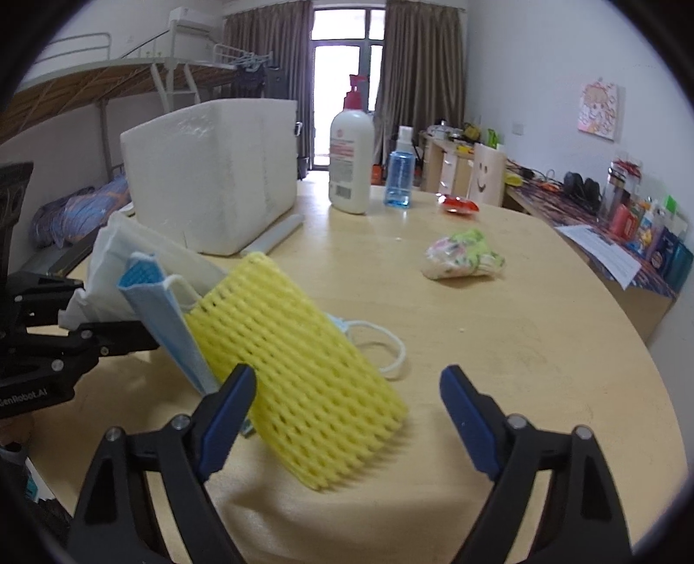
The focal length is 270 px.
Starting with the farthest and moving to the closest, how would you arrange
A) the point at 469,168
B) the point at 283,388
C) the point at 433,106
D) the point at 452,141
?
1. the point at 433,106
2. the point at 452,141
3. the point at 469,168
4. the point at 283,388

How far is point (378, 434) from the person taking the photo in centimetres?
10.4

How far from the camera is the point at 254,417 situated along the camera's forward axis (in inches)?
4.04

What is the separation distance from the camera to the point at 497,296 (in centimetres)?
22.7

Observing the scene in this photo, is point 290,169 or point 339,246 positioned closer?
point 339,246

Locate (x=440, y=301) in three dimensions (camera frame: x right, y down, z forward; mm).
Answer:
(79, 5, 217)

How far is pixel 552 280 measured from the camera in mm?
260

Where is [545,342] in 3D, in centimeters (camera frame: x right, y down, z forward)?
(17.1, 4.1, 18.1)

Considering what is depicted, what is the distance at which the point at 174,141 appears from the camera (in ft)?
0.591

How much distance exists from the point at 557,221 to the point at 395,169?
0.435 m

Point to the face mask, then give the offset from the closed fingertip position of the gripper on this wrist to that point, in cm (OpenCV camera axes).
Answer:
[174, 321], offset (-6.8, -2.6, -4.3)

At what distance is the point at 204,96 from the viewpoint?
96.56 inches

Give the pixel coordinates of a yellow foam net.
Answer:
(304,373)

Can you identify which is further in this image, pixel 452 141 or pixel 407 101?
pixel 407 101

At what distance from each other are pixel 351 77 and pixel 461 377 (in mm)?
349

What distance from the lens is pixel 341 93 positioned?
2.799 metres

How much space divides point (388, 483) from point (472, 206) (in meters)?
0.383

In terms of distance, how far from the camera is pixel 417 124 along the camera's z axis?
9.000ft

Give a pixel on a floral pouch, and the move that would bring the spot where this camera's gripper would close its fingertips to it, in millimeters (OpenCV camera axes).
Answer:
(464, 256), offset (102, -71, 89)

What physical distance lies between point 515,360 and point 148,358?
0.895 feet
